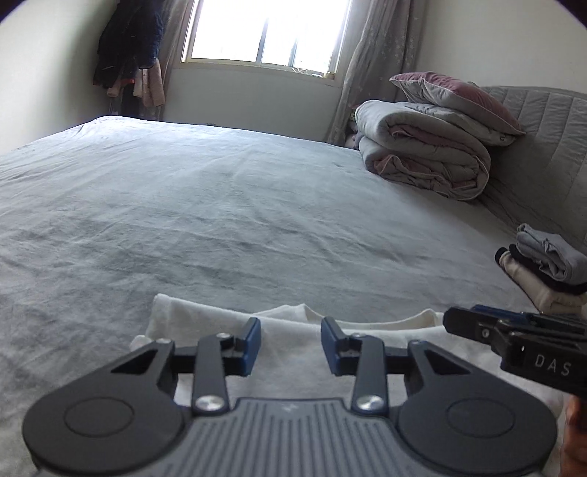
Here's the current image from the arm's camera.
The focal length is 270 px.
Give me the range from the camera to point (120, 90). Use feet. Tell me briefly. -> 6ft, roughly.
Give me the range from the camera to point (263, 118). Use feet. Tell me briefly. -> 7ft, roughly.
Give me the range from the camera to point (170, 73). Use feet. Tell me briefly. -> 6ft, roughly.
